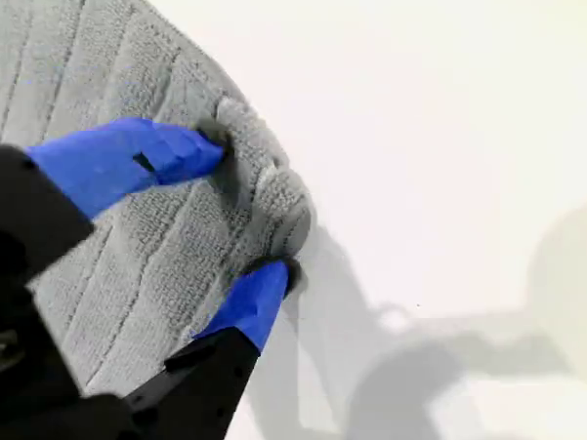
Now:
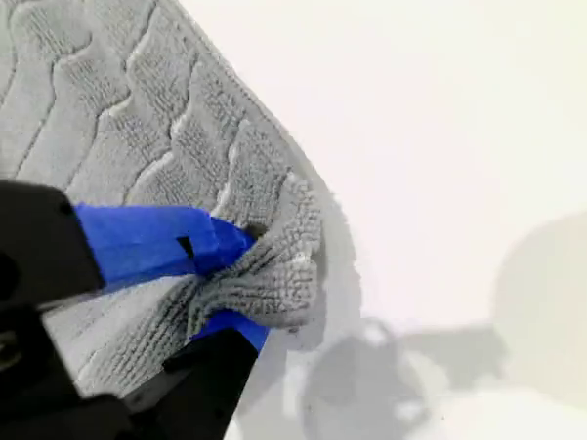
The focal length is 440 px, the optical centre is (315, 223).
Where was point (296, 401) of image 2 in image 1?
[314, 381]
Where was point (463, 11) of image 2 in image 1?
out of view
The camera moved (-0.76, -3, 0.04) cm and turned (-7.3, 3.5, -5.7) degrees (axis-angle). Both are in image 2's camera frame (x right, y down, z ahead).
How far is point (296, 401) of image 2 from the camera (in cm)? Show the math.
Match in image 1: (314, 381)
Lens distortion: small
Corrected for the turn = (314, 381) rotated by (7.3, -3.5, 5.7) degrees = (275, 318)
Shift in y = 318 - 401 = -83 px
Pixels from centre = 318 - 223 = 95 px
Depth = (focal length · move down - pixels from centre · move ahead) / shift = (440 · (-3) - 95 · 0.04) / (-83) = (-1320 - 3.8) / (-83) = -1323.8 / (-83) = 15.9 cm
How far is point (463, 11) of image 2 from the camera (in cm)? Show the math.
Match in image 1: out of view, so can't triangulate
Depth ≈ 11.7 cm
